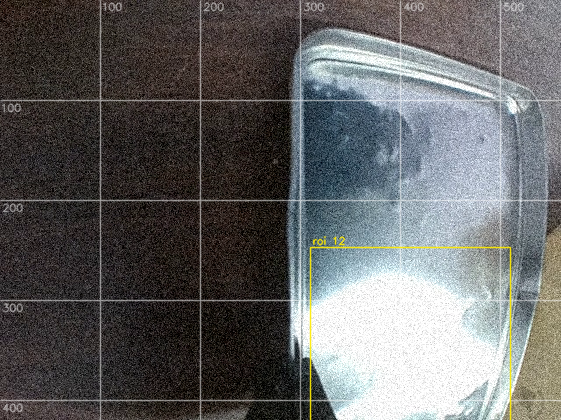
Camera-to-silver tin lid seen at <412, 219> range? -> 9.8 cm.
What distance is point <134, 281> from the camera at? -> 8.0 cm.
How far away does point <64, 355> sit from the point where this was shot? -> 7.6 cm.
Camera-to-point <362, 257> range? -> 9.5 cm.
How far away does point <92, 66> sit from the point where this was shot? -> 6.9 cm.
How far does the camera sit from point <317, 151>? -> 8.8 cm.
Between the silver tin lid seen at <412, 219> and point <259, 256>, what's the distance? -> 5.5 cm.
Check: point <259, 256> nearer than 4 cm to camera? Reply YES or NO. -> NO.
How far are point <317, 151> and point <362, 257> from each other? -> 3.8 cm.
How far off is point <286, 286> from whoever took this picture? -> 9.1 cm.
